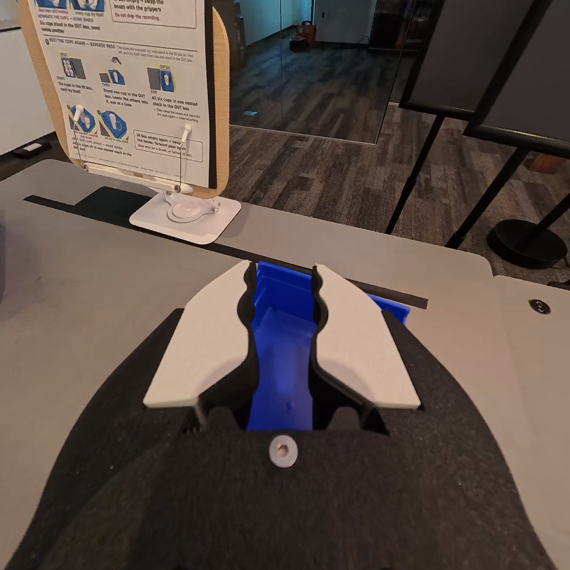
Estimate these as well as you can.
Query: camera to point [256, 105] distance pls
Answer in a sentence.
Result: In camera coordinates, point [256, 105] has a depth of 3.1 metres.
Query: Determine whether point [60, 218] is positioned at a distance of less than 0.34 metres from the camera.
Result: no
Query: What's the depth to point [163, 236]? Answer in a sentence.
Result: In camera coordinates, point [163, 236] has a depth of 0.5 metres.
